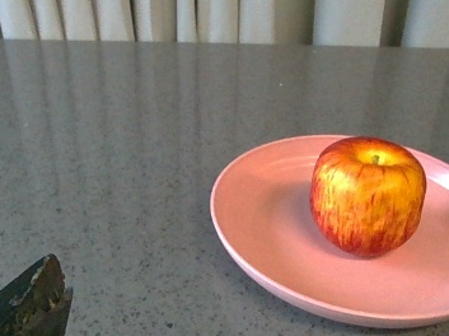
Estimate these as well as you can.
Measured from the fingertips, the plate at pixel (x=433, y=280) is 243 millimeters away.
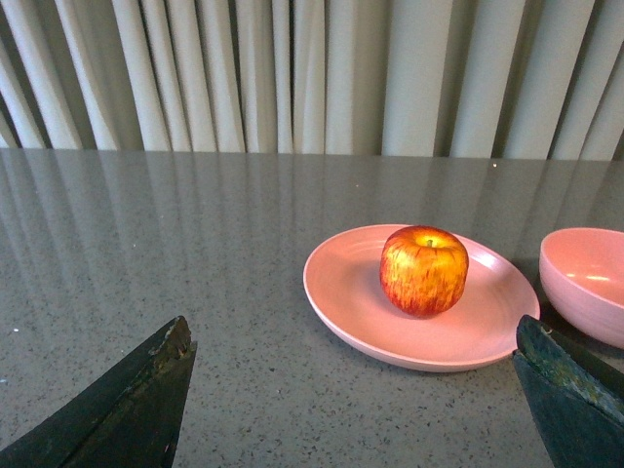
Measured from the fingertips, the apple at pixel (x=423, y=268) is 203 millimeters away.
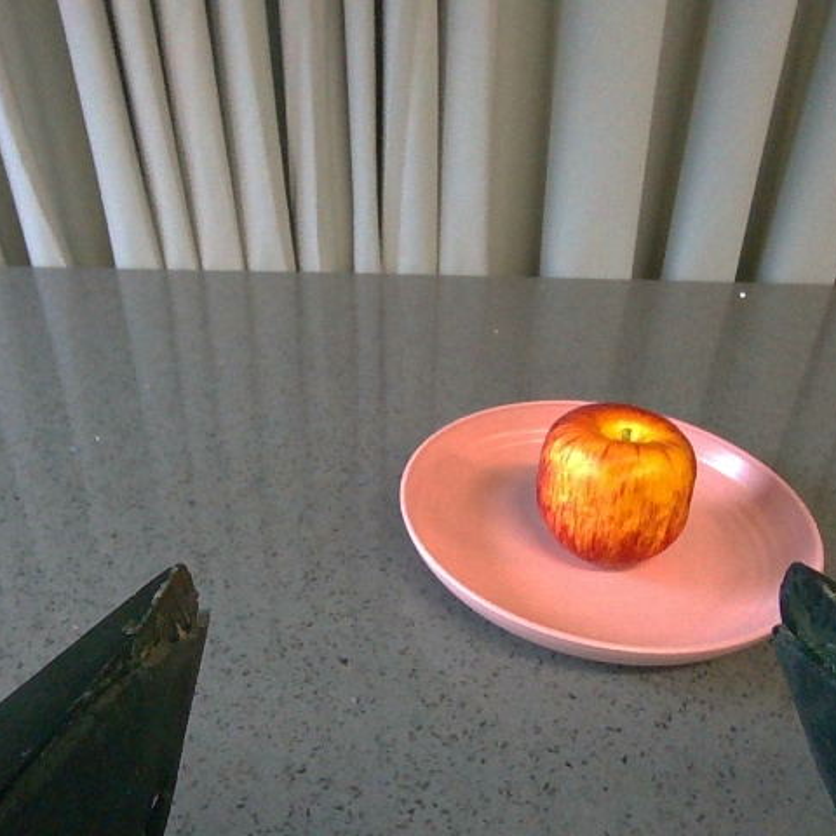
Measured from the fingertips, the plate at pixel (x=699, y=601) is 242 millimeters away.
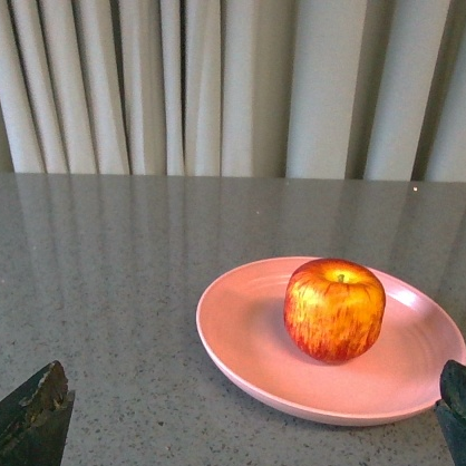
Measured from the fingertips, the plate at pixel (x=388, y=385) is 242 millimeters away.
